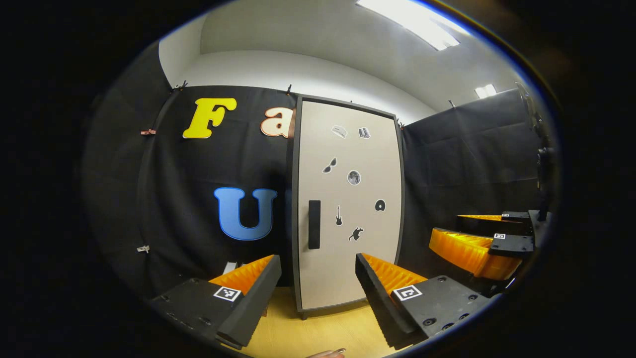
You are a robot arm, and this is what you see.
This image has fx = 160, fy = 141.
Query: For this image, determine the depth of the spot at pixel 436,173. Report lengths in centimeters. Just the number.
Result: 100.9
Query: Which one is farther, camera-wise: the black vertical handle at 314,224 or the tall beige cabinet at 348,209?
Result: tall beige cabinet
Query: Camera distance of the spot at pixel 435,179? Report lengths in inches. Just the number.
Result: 40.0
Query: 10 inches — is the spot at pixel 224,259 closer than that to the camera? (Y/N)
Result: N
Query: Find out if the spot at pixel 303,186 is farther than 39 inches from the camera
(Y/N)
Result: N
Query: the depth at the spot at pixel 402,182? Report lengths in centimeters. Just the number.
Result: 54.0
